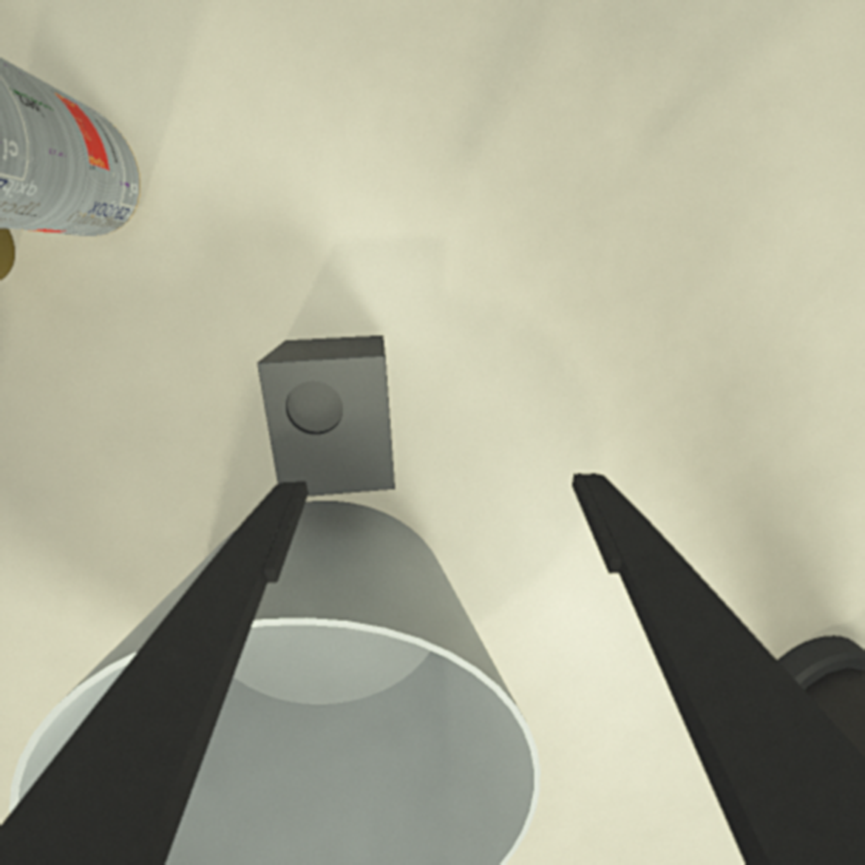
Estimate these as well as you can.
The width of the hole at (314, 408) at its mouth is 0.023 metres.
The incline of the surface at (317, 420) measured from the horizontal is 0°.
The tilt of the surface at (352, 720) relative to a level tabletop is 80°.
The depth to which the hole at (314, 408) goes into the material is 0.005 metres.
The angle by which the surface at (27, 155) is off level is 90°.
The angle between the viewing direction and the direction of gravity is 21°.
